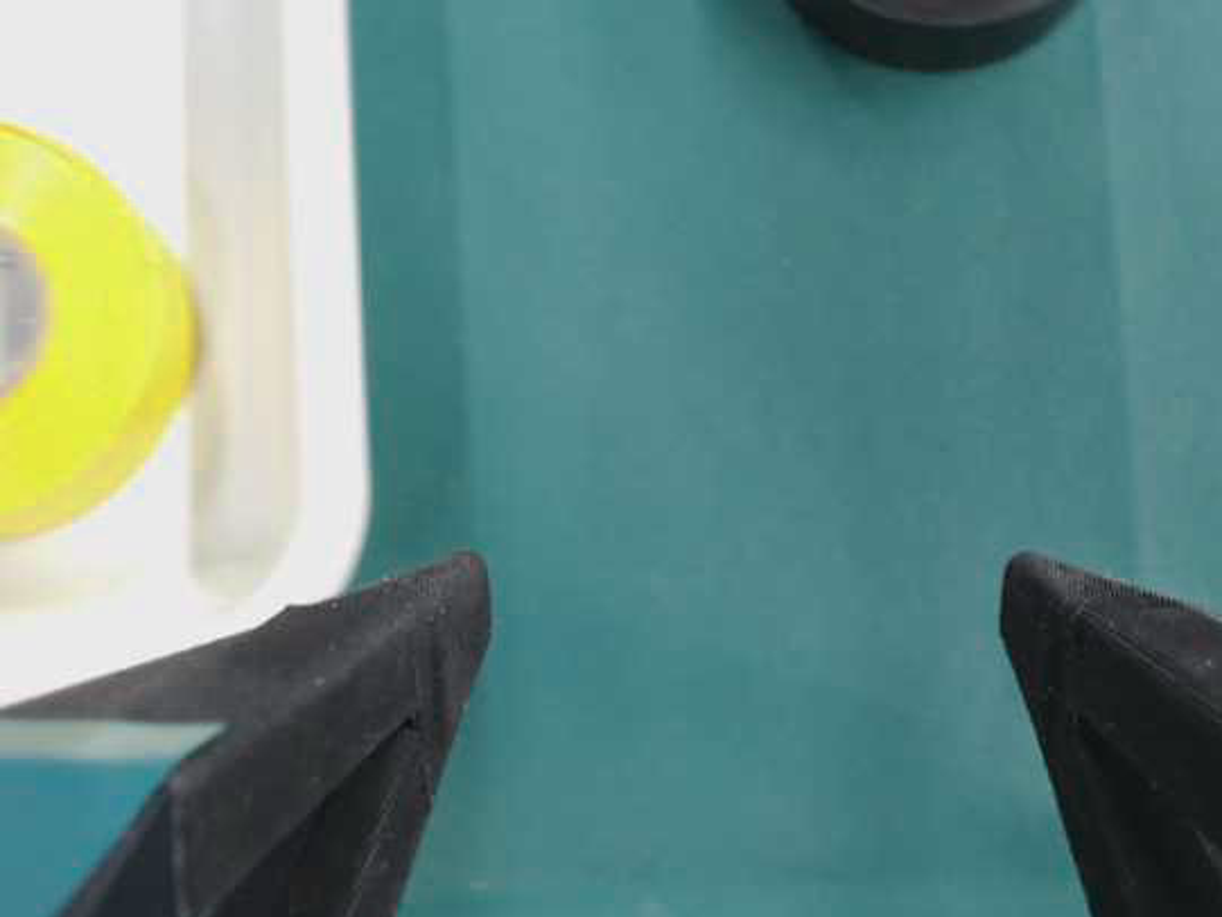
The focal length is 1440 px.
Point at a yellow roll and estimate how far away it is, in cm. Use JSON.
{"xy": [98, 326], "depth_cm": 24.9}
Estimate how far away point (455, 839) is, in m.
0.25
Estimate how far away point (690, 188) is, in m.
0.28
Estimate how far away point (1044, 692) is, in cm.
14.9
